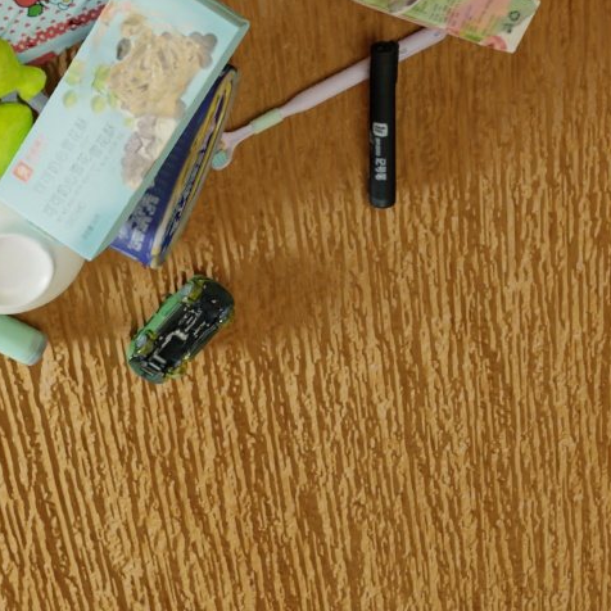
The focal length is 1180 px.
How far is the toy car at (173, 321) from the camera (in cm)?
86.0
